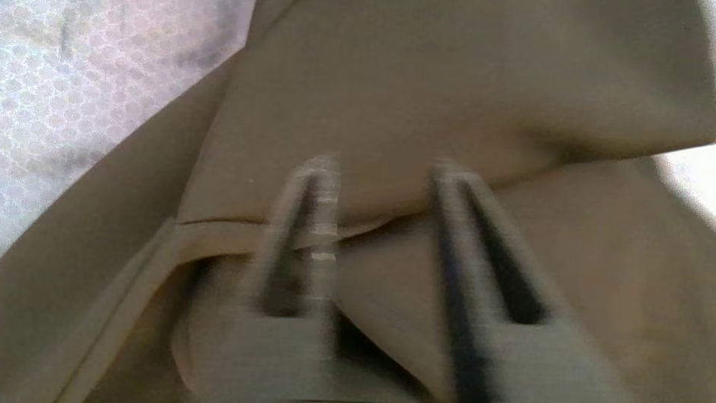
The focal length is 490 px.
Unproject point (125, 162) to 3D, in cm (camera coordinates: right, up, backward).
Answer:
(-9.3, 1.6, -19.1)

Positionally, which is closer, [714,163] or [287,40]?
[287,40]

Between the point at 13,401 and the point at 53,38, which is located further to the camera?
the point at 53,38

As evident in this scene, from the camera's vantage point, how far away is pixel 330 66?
20.1 centimetres

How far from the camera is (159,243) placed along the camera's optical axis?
7.05 inches

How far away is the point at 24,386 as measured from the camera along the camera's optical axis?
16.0 centimetres

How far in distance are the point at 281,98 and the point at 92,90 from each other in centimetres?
10.3

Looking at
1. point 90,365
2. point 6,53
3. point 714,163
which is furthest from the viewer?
point 714,163

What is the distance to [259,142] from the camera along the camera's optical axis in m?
0.19

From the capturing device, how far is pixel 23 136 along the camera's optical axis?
0.714ft

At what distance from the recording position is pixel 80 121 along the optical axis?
0.23 meters

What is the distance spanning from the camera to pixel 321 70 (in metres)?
0.20

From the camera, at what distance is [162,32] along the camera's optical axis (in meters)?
0.24

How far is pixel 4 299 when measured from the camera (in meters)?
0.17

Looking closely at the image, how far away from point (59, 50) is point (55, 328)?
13.6 centimetres

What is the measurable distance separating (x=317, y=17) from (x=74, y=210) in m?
0.12

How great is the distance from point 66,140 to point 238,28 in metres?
0.10

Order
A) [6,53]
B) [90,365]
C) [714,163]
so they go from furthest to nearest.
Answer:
[714,163] > [6,53] > [90,365]

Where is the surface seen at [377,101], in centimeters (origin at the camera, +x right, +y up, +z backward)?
(0.8, 4.0, -19.7)

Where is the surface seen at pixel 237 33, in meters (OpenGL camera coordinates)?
(-0.065, 0.091, -0.258)

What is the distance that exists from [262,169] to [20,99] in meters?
0.13

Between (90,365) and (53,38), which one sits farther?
(53,38)

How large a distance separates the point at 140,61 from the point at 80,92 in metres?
0.03
